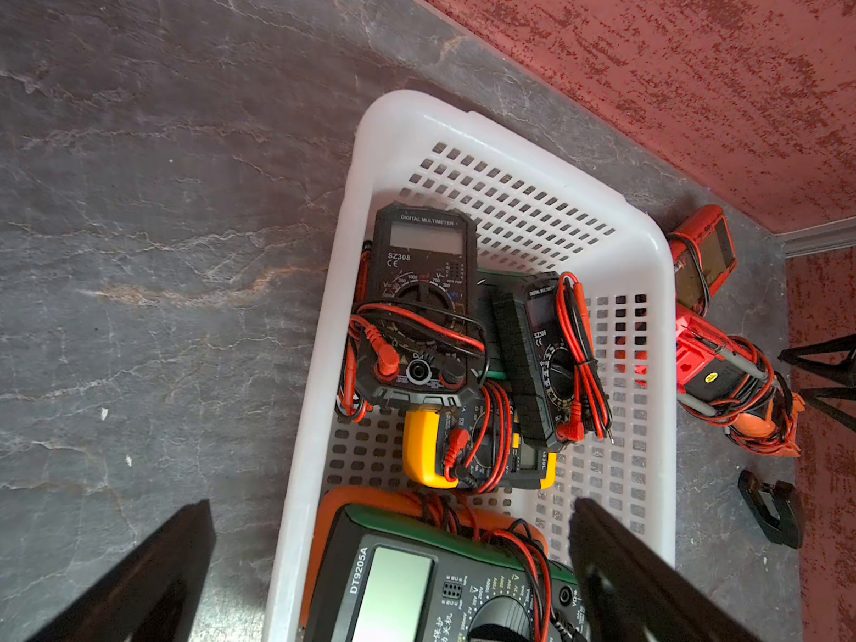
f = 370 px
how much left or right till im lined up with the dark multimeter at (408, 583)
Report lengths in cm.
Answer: right: 1.0 centimeters
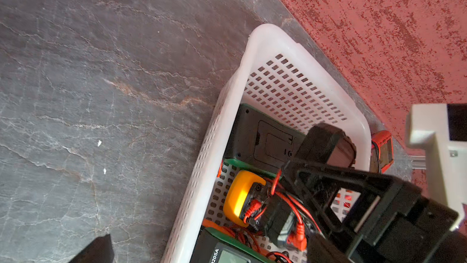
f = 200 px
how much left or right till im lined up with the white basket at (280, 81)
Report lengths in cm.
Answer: right: 10.0 centimeters
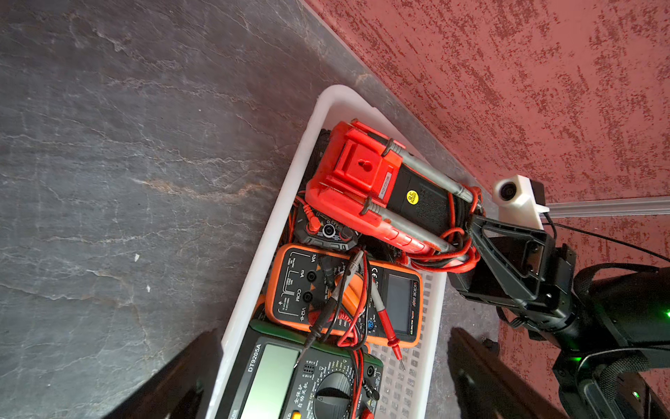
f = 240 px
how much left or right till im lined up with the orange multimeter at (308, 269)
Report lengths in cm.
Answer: left: 2.5 centimeters
